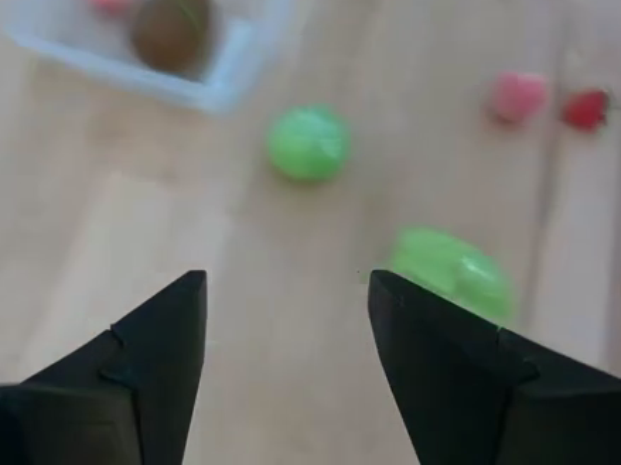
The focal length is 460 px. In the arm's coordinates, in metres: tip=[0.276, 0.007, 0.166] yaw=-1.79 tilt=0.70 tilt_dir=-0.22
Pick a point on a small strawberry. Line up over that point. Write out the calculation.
Small strawberry: at (587, 105)
Going straight down, the gripper lands at: (267, 348)
Error right in the image ~ 0.217 m
Error up in the image ~ 0.155 m
Image right, in the arm's axes = (cos(yaw), sin(yaw)) = (cos(-1.79), sin(-1.79)) = (-0.217, -0.976)
Image up, in the arm's axes = (-sin(yaw), cos(yaw)) = (0.976, -0.217)
Move = error right * image right + error up * image up = 0.217 * (-0.217, -0.976) + 0.155 * (0.976, -0.217) = (0.104, -0.245) m
Goal = tip + move = (0.276, 0.007) + (0.104, -0.245) = (0.380, -0.238) m
Distance to move = sqrt(0.104**2 + (-0.245)**2) = 0.266 m
Lined up to begin with (within 0.02 m)? 0.266 >= 0.02, so no
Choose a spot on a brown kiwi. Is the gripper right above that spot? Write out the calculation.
Brown kiwi: at (171, 27)
Going straight down, the gripper lands at: (267, 348)
Error right in the image ~ -0.062 m
Error up in the image ~ 0.198 m
Image right, in the arm's axes = (cos(yaw), sin(yaw)) = (cos(-1.79), sin(-1.79)) = (-0.217, -0.976)
Image up, in the arm's axes = (-sin(yaw), cos(yaw)) = (0.976, -0.217)
Move = error right * image right + error up * image up = -0.062 * (-0.217, -0.976) + 0.198 * (0.976, -0.217) = (0.207, 0.018) m
Goal = tip + move = (0.276, 0.007) + (0.207, 0.018) = (0.483, 0.025) m
Distance to move = sqrt(0.207**2 + 0.018**2) = 0.208 m
Lined up (within 0.02 m)? 0.208 >= 0.02, so no
